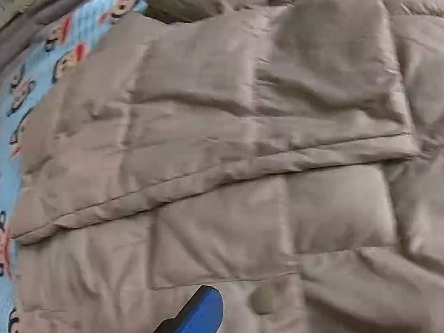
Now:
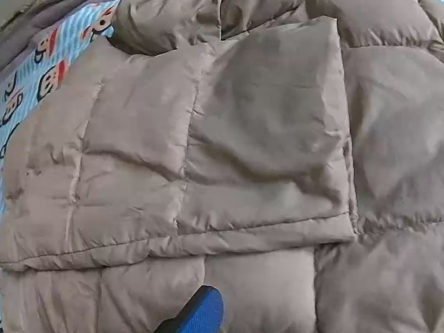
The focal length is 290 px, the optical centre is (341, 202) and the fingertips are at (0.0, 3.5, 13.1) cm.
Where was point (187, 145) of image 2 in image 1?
[256, 85]
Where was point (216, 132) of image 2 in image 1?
[287, 73]
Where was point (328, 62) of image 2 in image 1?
[380, 20]
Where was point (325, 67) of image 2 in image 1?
[379, 24]
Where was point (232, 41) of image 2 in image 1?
[282, 7]
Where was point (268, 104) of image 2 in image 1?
[335, 50]
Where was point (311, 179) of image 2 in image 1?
[378, 105]
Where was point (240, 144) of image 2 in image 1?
[313, 81]
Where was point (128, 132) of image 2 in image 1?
[194, 77]
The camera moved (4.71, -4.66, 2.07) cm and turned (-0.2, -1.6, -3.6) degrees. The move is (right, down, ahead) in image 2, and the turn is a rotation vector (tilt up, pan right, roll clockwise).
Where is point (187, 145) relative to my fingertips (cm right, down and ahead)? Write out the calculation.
In image 1: (256, 85)
Lens distortion: too large to triangulate
Estimated depth: about 14.9 cm
Right of the camera: about -9.0 cm
Down from the camera: about -3.4 cm
Offset = (right, down, depth) - fingertips = (-9.0, -3.4, 14.9) - (0.0, 3.5, 13.1) = (-9.0, -6.9, 1.8) cm
Between the fingers? no
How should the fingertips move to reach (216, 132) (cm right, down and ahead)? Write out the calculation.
In image 1: (287, 73)
Lens distortion: too large to triangulate
Estimated depth: about 15.2 cm
Right of the camera: about -7.2 cm
Down from the camera: about -4.0 cm
Offset = (right, down, depth) - fingertips = (-7.2, -4.0, 15.2) - (0.0, 3.5, 13.1) = (-7.2, -7.5, 2.1) cm
Between the fingers? no
